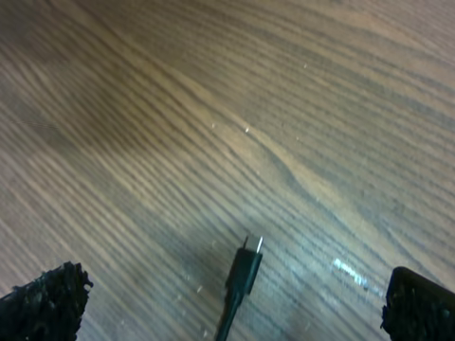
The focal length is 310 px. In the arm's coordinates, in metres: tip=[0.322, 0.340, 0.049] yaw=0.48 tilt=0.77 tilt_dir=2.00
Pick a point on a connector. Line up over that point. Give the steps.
Connector: at (247, 259)
Where the gripper would land: (233, 281)
Offset right in the picture ≈ 0.006 m
Offset up in the picture ≈ 0.010 m
Picture right, in the arm's axes = (cos(yaw), sin(yaw)) = (cos(0.48), sin(0.48)) = (0.887, 0.462)
Picture up, in the arm's axes = (-sin(yaw), cos(yaw)) = (-0.462, 0.887)
Move = offset right × picture right + offset up × picture up = 0.006 × (0.887, 0.462) + 0.010 × (-0.462, 0.887) = (0.001, 0.012) m
Target = tip + move = (0.322, 0.340) + (0.001, 0.012) = (0.323, 0.352) m
Length of the move = √(0.001² + 0.012²) = 0.012 m
Already lined up (within 0.02 m)? 0.012 < 0.02, so yes
